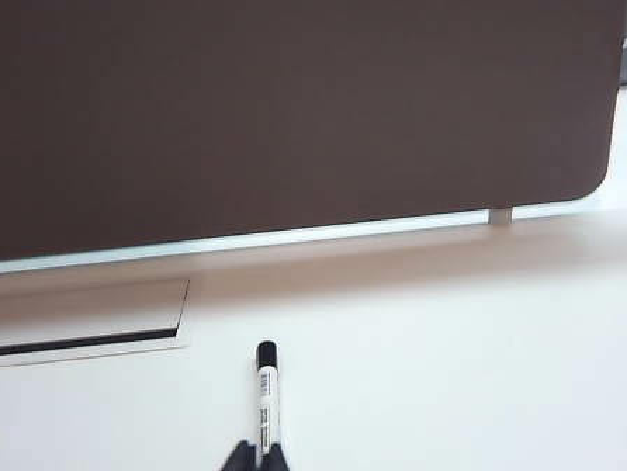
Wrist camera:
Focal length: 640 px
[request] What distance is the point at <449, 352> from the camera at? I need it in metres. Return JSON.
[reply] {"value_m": 0.495}
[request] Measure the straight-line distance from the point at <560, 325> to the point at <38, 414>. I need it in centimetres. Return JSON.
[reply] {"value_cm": 40.4}
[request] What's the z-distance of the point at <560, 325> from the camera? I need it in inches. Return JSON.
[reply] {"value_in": 20.2}
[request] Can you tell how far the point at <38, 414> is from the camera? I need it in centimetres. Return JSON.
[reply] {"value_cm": 47.5}
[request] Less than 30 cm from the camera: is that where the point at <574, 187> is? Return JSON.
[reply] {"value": false}
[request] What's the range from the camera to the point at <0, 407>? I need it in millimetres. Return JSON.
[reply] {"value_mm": 485}
